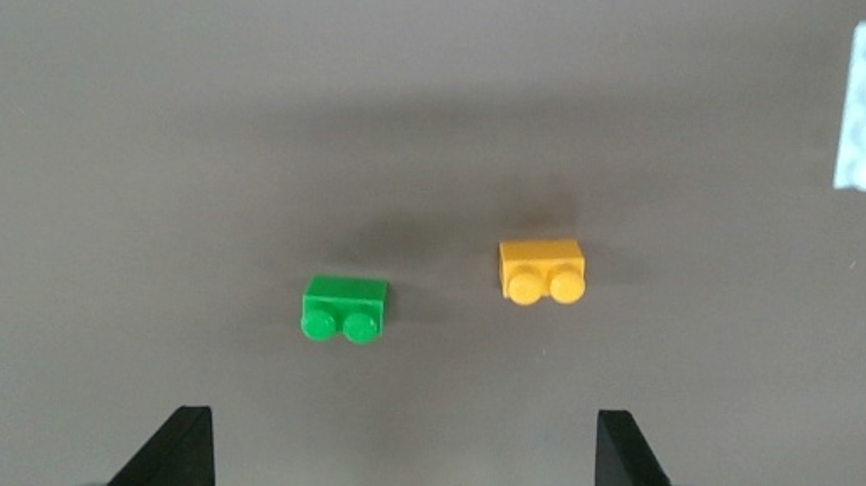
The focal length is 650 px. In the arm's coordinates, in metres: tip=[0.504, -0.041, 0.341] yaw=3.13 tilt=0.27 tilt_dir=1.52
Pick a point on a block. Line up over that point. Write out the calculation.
Block: pixel (535, 268)
Spot straight below the gripper: (439, 101)
Gap right in the image ≈ 0.071 m
Gap up in the image ≈ -0.121 m
Image right, in the arm's axes = (cos(yaw), sin(yaw)) = (cos(3.13), sin(3.13)) = (-1.000, 0.012)
Image up, in the arm's axes = (-sin(yaw), cos(yaw)) = (-0.012, -1.000)
Move = gap right × image right + gap up × image up = 0.071 × (-1.000, 0.012) + (-0.121) × (-0.012, -1.000) = (-0.070, 0.122) m
Goal = tip + move = (0.504, -0.041) + (-0.070, 0.122) = (0.434, 0.081) m
Distance to move = √((-0.070)² + 0.122²) = 0.141 m
Already lined up (within 0.02 m)? 0.141 ≥ 0.02, so no
